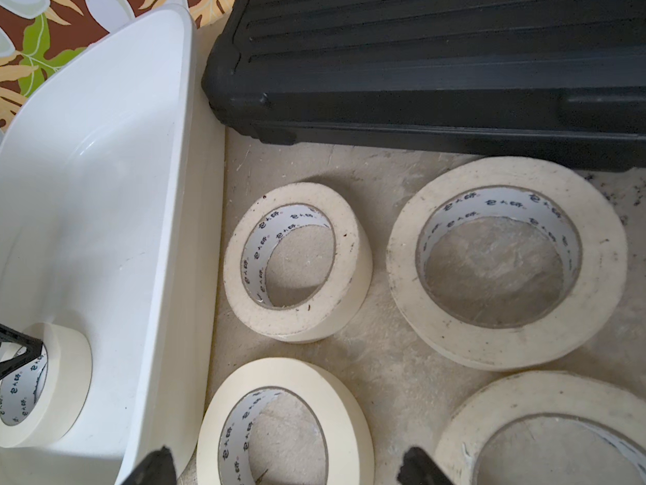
> In a re-render with exponential distance fog, which would show stronger contrast, the art tape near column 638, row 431 or the roll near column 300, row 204?
the art tape
> Suppose the lens is sharp at the distance of the art tape. Is the roll blurry from being behind the focus or in front of the focus?
behind the focus
> To have a horizontal scan of the image reach the roll only after the art tape, should it begin at the right or left edge?
right
> Which way, left or right in the camera's view, would the art tape move if kicked on the side turned toward the roll?
right
> If the items were listed from top to bottom as they appear in the image, would the art tape come before the roll?
no
